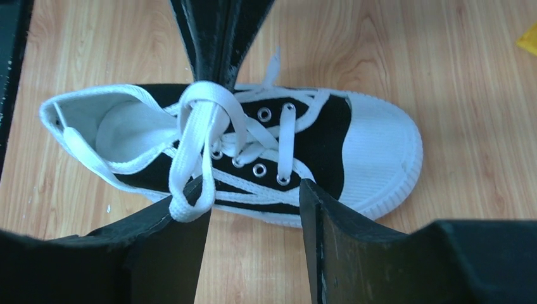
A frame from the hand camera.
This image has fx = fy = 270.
direction to move the yellow toy block @ x=522, y=41 to reach the shoe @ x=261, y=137, left or right: left
Vertical direction in the photo, the yellow toy block @ x=522, y=41 to the shoe: down.
